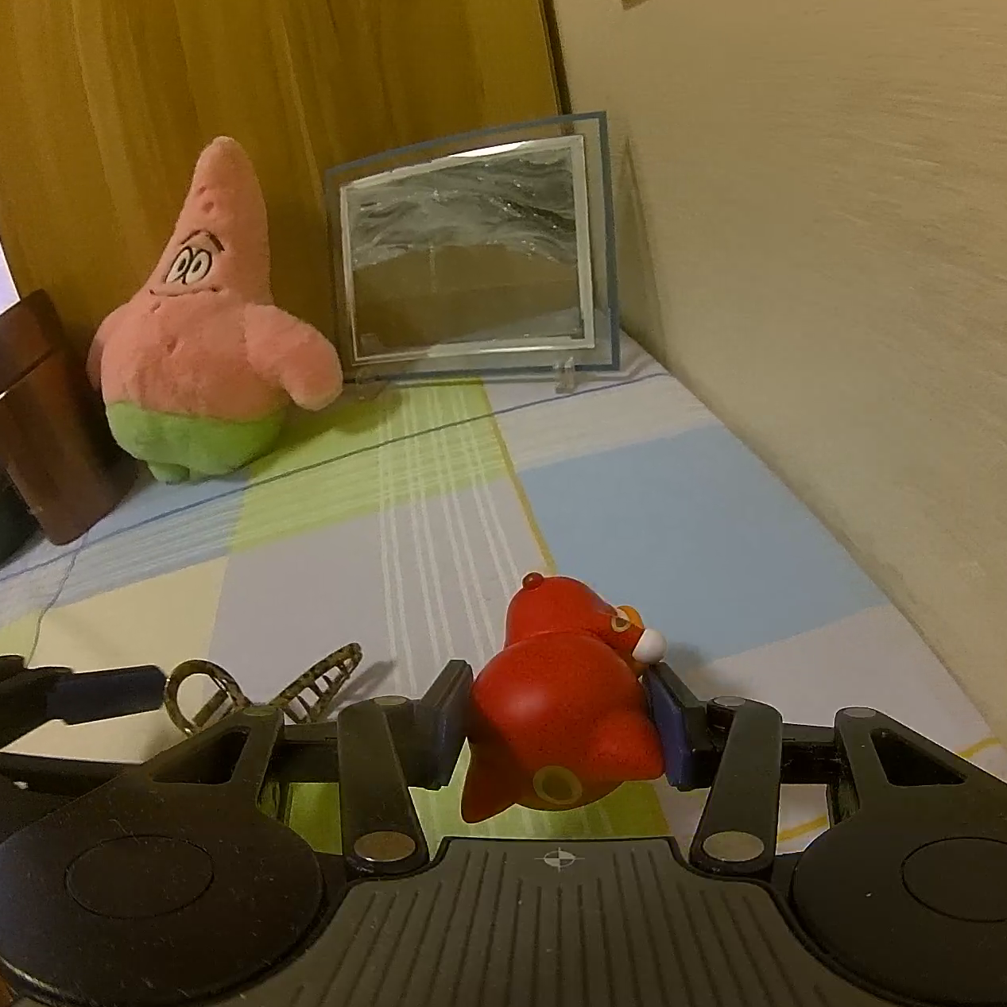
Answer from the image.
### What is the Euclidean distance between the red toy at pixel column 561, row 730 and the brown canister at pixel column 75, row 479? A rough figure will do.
Around 464mm.

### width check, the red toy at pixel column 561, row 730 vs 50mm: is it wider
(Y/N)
N.

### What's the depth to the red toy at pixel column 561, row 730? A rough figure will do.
Around 112mm.

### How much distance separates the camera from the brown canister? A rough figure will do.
Around 359mm.

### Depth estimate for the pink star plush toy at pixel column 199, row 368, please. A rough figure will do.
Around 318mm.

